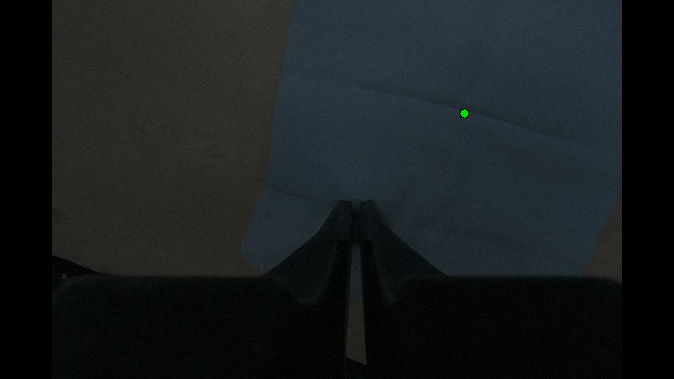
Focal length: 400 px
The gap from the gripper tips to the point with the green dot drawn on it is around 5.3 centimetres.
